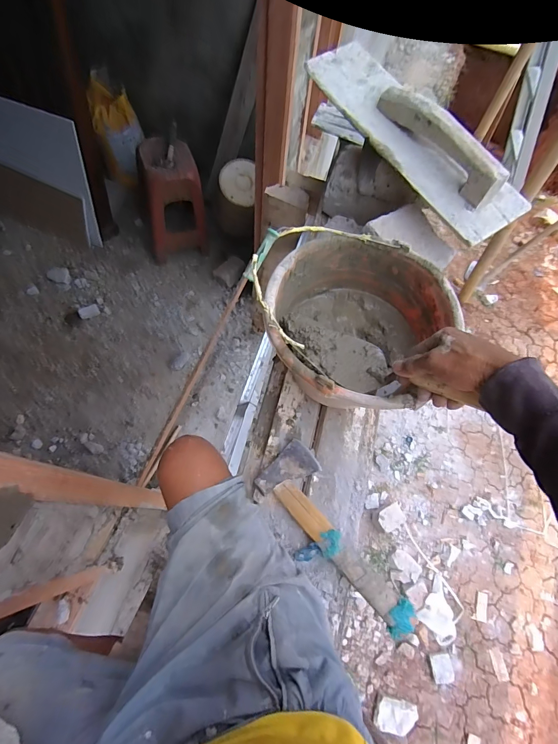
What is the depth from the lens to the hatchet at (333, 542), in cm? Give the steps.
Edges: (268, 465), (416, 622)
Actual span across the view ≈ 34.8 cm
Span in the image = sqrt((416 - 268)^2 + (622 - 465)^2) = 216 px
Focal length ≈ 360 px
Distance = focal length * actual span / span in the image = 360 * 34.8 / 216 = 58.0 cm
